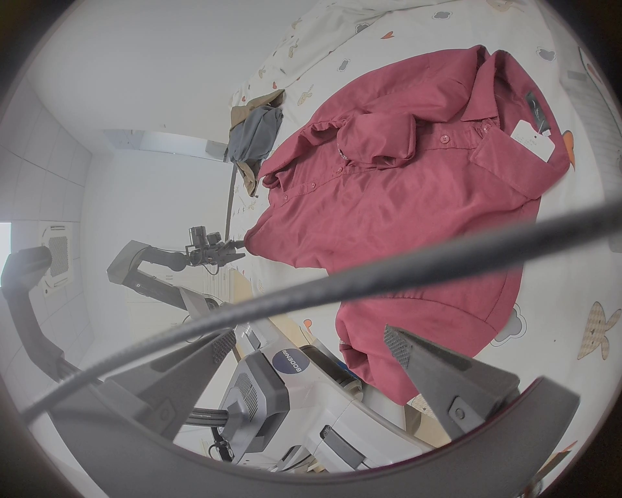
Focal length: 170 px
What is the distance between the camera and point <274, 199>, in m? 0.517
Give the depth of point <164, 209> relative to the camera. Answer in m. 2.460
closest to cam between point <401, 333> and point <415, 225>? point <401, 333>
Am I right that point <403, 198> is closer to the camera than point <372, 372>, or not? no
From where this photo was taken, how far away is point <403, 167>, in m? 0.198
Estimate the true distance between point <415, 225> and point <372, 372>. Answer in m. 0.181
